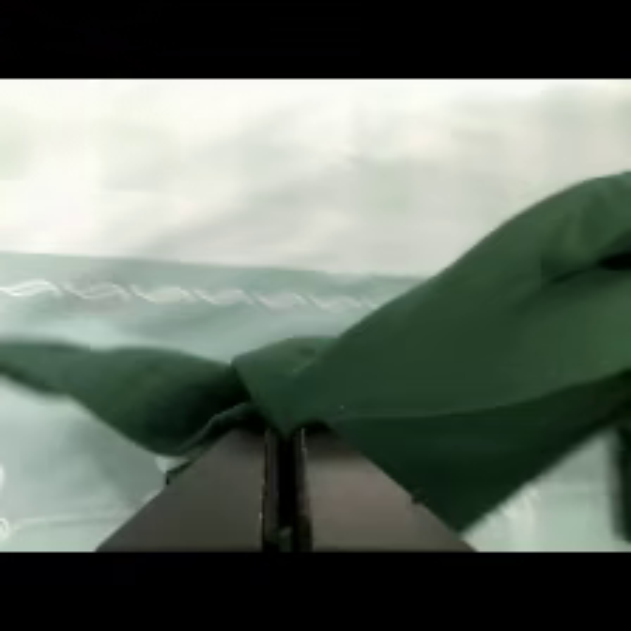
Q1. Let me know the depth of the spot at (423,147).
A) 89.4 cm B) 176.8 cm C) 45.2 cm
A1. C)

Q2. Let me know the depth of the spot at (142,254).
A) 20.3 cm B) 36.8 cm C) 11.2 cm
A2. B)

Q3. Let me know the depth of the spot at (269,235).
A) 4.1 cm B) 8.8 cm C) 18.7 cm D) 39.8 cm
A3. D)

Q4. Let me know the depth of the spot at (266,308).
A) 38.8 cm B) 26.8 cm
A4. A)

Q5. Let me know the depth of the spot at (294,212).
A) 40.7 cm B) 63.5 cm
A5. A)

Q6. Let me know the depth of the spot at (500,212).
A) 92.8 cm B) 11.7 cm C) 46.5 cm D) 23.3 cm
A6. C)

